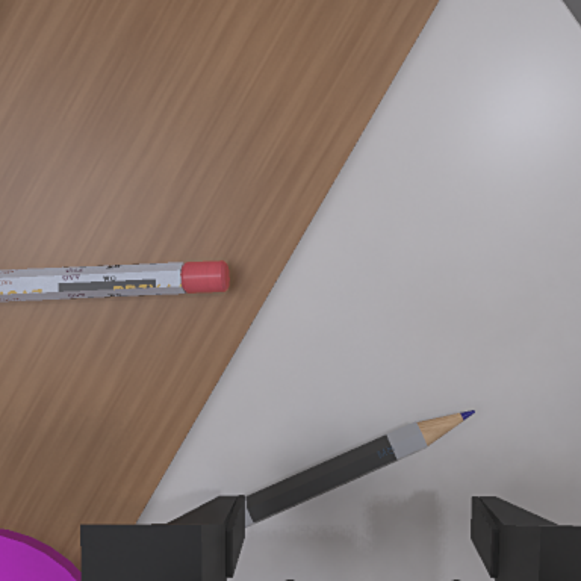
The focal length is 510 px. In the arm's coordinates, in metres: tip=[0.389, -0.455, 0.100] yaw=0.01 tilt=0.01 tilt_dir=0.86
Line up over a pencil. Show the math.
Pencil: at (348, 466)
Where the gripper would land: (353, 478)
Gap right in the image ≈ -0.003 m
Gap up in the image ≈ 0.008 m
Image right, in the arm's axes = (cos(yaw), sin(yaw)) = (cos(0.01), sin(0.01)) = (1.000, 0.010)
Image up, in the arm's axes = (-sin(yaw), cos(yaw)) = (-0.010, 1.000)
Move = gap right × image right + gap up × image up = -0.003 × (1.000, 0.010) + 0.008 × (-0.010, 1.000) = (-0.003, 0.008) m
Goal = tip + move = (0.389, -0.455) + (-0.003, 0.008) = (0.386, -0.447) m
Length of the move = √((-0.003)² + 0.008²) = 0.009 m
Already lined up (within 0.02 m)? 0.009 < 0.02, so yes
